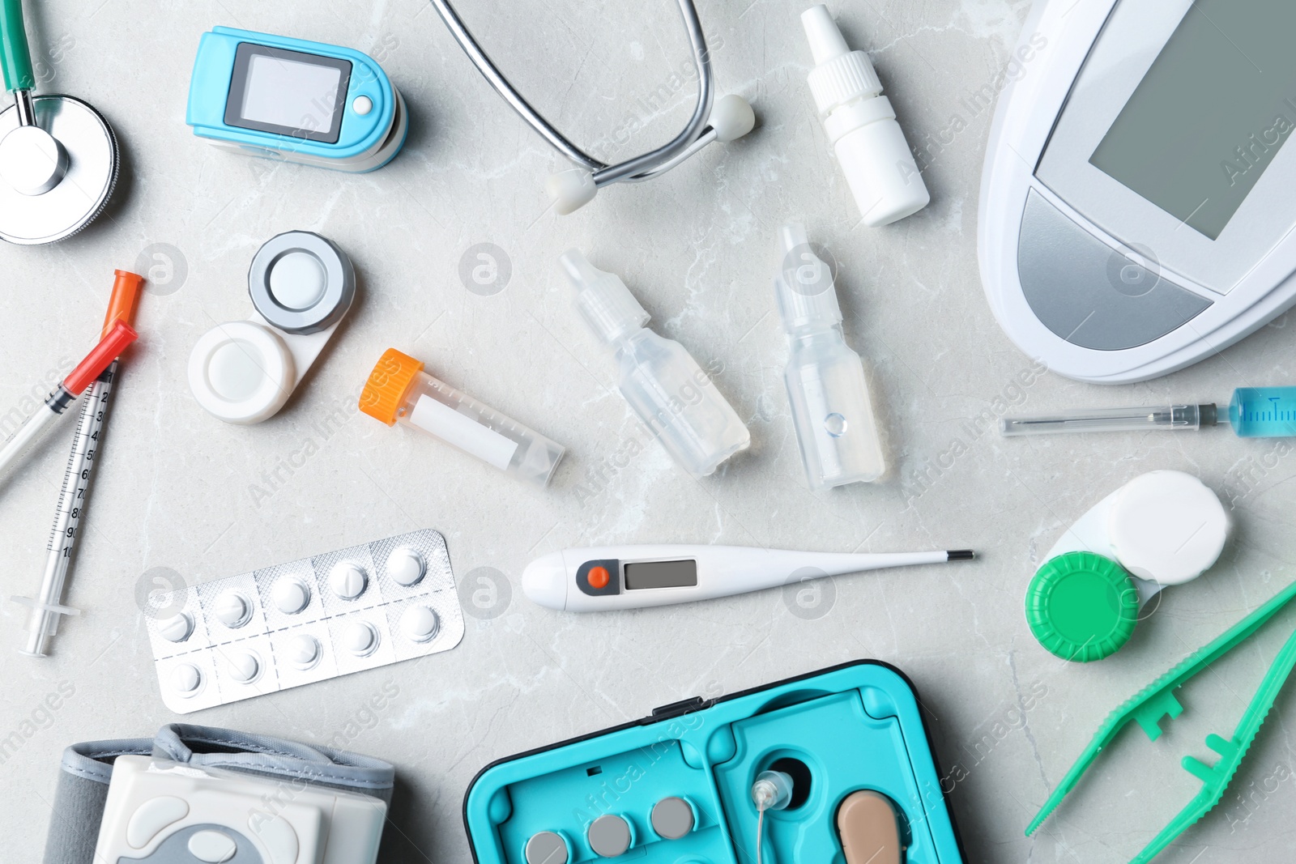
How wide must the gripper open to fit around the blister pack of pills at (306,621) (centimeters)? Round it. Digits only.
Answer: 3
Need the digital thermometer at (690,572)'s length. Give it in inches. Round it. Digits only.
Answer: 5
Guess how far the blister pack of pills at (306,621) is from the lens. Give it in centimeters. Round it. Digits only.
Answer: 31
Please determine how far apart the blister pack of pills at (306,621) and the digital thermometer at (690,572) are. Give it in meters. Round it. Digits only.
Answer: 0.11
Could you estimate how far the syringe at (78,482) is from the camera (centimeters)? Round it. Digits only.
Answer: 31
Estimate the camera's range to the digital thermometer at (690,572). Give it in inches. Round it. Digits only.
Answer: 12
